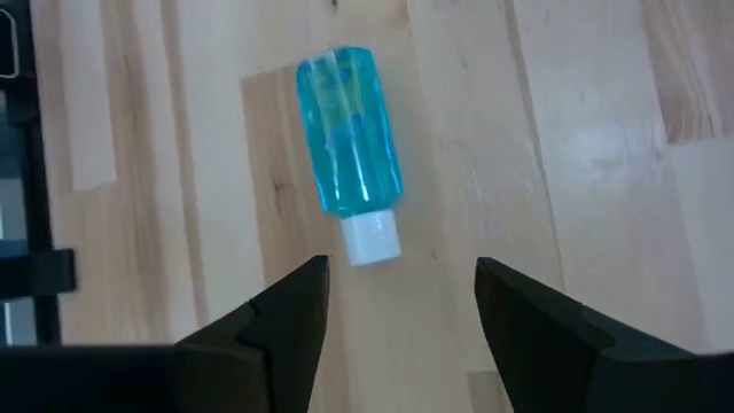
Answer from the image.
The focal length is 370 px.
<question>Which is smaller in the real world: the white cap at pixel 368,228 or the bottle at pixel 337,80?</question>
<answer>The white cap</answer>
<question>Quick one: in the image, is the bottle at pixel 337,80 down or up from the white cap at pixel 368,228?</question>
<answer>Up</answer>
